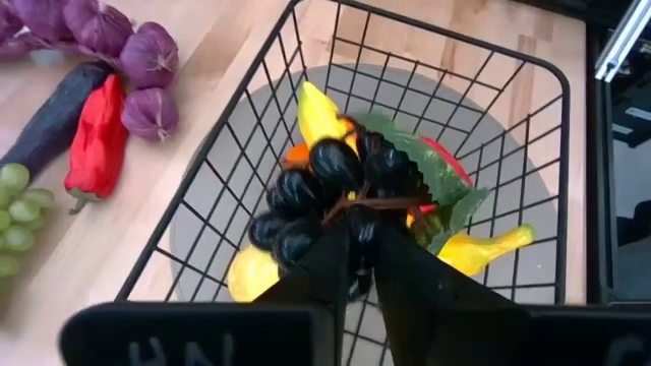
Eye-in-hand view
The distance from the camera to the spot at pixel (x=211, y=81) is 41 centimeters.
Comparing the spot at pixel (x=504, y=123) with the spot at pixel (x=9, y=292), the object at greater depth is the spot at pixel (x=504, y=123).
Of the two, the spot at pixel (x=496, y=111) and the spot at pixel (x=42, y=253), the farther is the spot at pixel (x=496, y=111).
